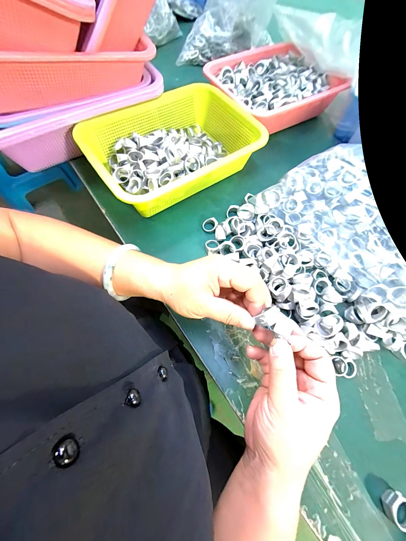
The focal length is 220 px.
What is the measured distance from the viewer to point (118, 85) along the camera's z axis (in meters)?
0.37

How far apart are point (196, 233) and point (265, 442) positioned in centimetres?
28.1

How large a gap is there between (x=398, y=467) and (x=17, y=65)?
24.99 inches

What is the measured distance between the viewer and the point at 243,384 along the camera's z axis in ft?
0.89

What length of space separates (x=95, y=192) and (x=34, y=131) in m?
0.11

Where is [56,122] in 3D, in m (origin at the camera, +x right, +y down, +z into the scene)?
(-0.215, -0.217, 0.326)

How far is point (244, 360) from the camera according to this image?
282 mm

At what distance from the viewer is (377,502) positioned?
0.23 meters

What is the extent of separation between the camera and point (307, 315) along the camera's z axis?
0.939ft

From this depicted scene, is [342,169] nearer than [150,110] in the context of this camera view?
Yes

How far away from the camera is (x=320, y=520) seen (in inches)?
8.70

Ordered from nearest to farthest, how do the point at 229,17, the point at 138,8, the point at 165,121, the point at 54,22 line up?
1. the point at 54,22
2. the point at 138,8
3. the point at 165,121
4. the point at 229,17

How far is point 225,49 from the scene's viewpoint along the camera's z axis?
0.55m

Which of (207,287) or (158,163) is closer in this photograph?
(207,287)

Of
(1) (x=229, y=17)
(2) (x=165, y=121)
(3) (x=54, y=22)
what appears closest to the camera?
(3) (x=54, y=22)

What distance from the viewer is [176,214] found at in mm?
376

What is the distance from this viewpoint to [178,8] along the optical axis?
67.8 centimetres

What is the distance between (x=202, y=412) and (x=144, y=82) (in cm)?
53.1

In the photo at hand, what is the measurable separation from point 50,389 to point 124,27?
18.56 inches

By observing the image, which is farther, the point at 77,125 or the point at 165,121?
the point at 165,121

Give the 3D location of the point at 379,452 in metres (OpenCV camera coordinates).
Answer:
(0.195, 0.201, 0.245)

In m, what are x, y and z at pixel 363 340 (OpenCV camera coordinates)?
(0.201, 0.088, 0.277)

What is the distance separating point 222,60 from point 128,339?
22.86 inches
